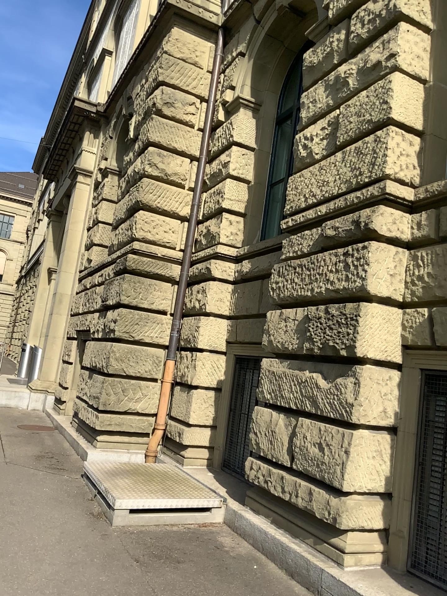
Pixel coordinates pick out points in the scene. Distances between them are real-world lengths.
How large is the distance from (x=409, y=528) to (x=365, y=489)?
0.49 metres

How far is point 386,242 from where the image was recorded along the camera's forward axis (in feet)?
13.4

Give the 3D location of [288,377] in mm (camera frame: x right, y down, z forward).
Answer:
(622, 806, 4676)

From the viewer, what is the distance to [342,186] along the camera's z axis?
4680mm

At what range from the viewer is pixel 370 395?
3924 millimetres

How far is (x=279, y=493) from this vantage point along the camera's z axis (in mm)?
4488

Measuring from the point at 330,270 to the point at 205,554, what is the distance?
106 inches

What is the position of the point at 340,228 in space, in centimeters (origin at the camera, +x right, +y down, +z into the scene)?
(107, -58, 453)

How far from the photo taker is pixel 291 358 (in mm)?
4734

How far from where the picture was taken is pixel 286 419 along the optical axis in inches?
182

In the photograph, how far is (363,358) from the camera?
397cm

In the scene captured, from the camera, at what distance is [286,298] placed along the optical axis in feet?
16.3

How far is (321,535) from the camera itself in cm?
398

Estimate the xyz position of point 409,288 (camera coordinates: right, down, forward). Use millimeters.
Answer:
(1543, -24, 4094)

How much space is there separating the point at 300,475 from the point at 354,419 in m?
0.76

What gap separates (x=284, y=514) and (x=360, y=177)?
122 inches
